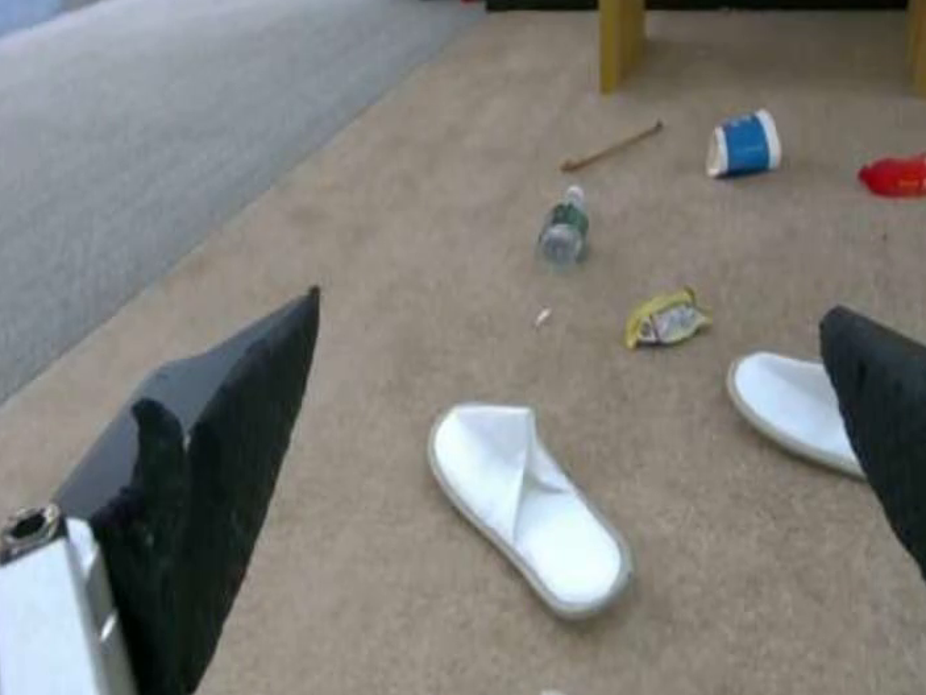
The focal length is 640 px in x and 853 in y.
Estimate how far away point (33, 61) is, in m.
2.294
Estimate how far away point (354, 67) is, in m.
1.807
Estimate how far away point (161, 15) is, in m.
2.671
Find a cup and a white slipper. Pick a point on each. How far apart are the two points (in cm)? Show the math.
Cup: pixel (744, 147), depth ≈ 106.6 cm
White slipper: pixel (494, 467), depth ≈ 63.4 cm
Offset across the image ≈ 51.9 cm
Depth offset = 106.6 - 63.4 = 43.2 cm
Total distance = sqrt(offset across the image^2 + depth offset^2) = sqrt(51.9^2 + 43.2^2) = 67.5 cm
